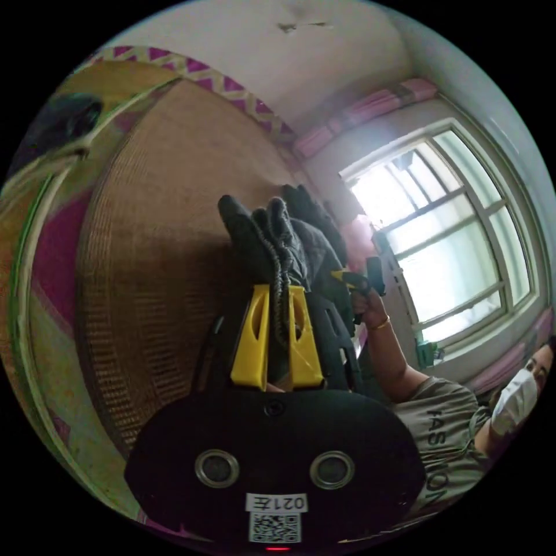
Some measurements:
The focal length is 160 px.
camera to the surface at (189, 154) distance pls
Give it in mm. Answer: ~291 mm
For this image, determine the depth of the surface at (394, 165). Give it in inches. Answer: ~52.6 in
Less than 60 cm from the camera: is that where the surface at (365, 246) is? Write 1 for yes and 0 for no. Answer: 0
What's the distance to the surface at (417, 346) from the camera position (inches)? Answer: ~51.1 in
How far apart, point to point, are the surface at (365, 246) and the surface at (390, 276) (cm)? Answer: ~49.6 cm
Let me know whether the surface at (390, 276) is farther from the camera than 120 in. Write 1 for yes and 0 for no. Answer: 0
